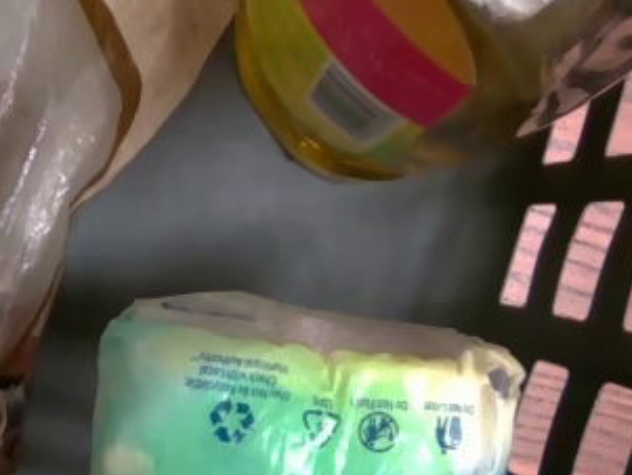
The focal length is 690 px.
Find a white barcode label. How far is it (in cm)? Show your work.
Location: (345, 104)
Opposite edges: (319, 80), (386, 138)
Apparent size = √((386 - 319)² + (138 - 80)²) = 89 px
Real size ≈ 1.6 cm
Distance from the camera = focal length · real size / apparent size = 690 · 1.6 / 89 = 12.4 cm
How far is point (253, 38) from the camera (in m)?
0.15
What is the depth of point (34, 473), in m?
0.19
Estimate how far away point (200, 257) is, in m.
0.18
